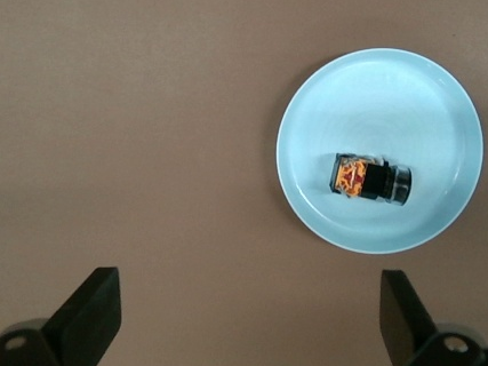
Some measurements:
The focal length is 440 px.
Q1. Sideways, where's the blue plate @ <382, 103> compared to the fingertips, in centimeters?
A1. Right by 10.6 centimeters.

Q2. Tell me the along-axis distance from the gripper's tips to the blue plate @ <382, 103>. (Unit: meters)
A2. ~0.249 meters.

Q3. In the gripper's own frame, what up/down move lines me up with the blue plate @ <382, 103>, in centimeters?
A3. Up by 6.1 centimeters.

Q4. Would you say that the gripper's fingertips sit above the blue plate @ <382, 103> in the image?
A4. No.

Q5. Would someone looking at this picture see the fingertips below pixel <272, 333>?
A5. No.

